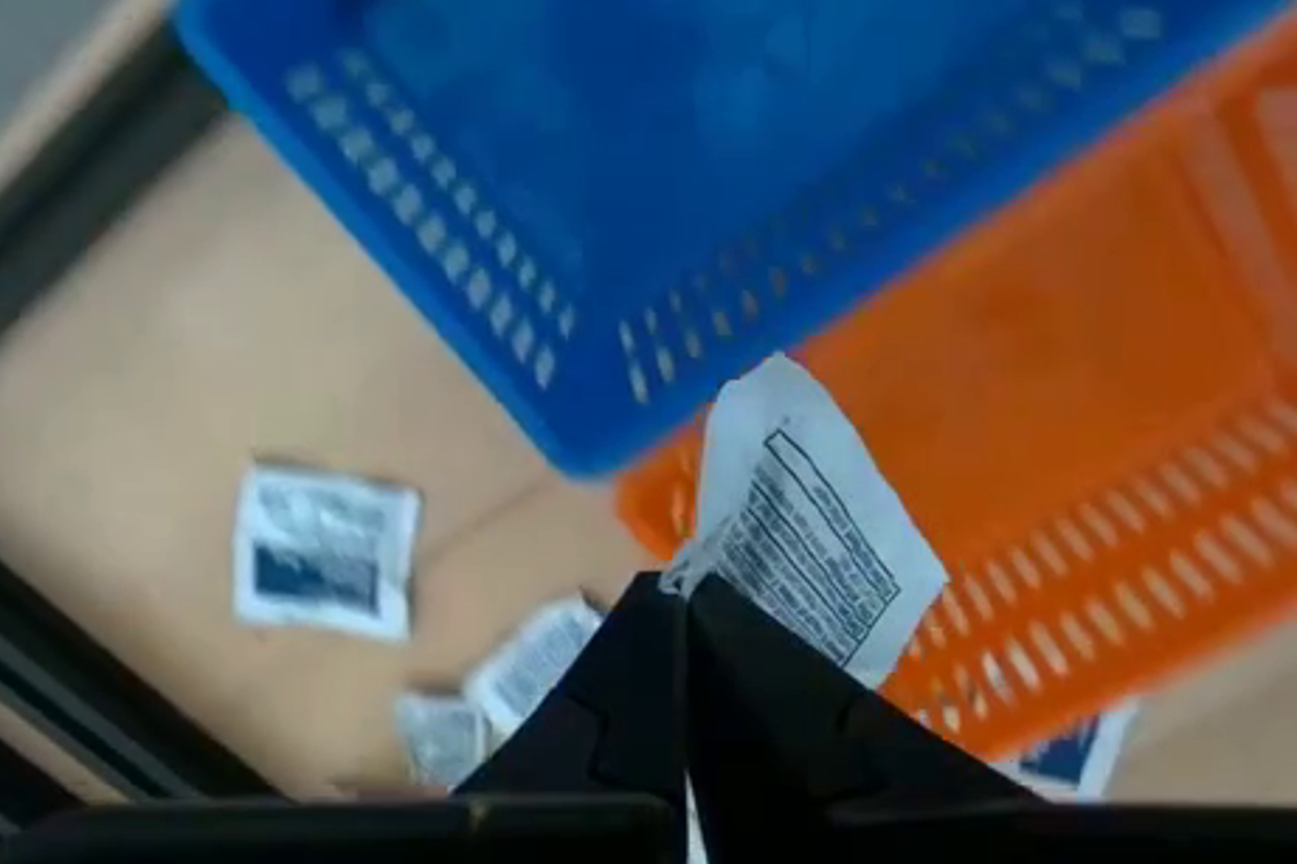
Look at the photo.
If the arm reached for the image centre instead of the small white packet near (322, 533), which way would it be off from the small white packet near (322, 533), right or left?
right

Suppose a robot drags the small white packet near (322, 533) a little to the right. Relative to the image, is that toward the centre or away from the centre?
toward the centre

